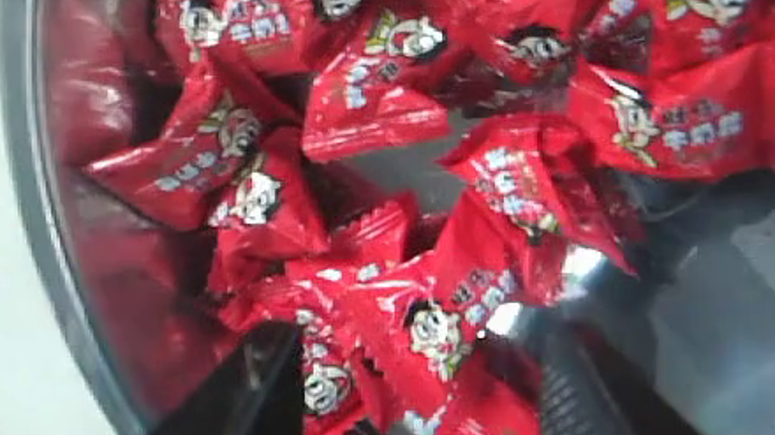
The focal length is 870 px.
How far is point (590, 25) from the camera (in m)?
0.154
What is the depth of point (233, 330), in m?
0.197
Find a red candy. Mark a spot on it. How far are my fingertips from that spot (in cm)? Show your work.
Where the fingertips would meet: at (426, 382), depth ≈ 12.0 cm
Red candy: at (169, 178), depth ≈ 17.4 cm
Forward = object depth - fingertip depth = 17.4 - 12.0 = 5.4 cm
Right of the fingertips ≈ -5.2 cm
Down from the fingertips ≈ -2.7 cm
Distance = √(forward² + right² + down²) = √(5.4² + (-5.2)² + (-2.7)²) = 8.0 cm
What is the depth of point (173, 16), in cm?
17.6
